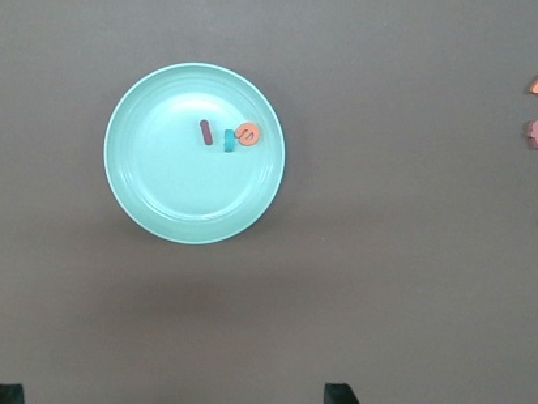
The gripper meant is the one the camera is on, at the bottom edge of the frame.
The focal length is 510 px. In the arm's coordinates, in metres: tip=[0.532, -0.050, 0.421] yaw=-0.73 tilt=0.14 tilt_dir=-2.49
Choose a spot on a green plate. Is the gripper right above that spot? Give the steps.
Green plate: pixel (191, 191)
Going straight down, the gripper lands at: (207, 176)
Offset right in the picture ~ -0.019 m
Offset up in the picture ~ -0.017 m
Picture right, in the arm's axes = (cos(yaw), sin(yaw)) = (cos(-0.73), sin(-0.73)) = (0.745, -0.667)
Picture up, in the arm's axes = (-sin(yaw), cos(yaw)) = (0.667, 0.745)
Move = offset right * picture right + offset up * picture up = -0.019 * (0.745, -0.667) + (-0.017) * (0.667, 0.745) = (-0.025, 0.000) m
Goal = tip + move = (0.532, -0.050) + (-0.025, 0.000) = (0.507, -0.050) m
Length of the move = sqrt((-0.025)**2 + 0.000**2) = 0.025 m
Lined up (within 0.02 m)? 0.025 >= 0.02, so no
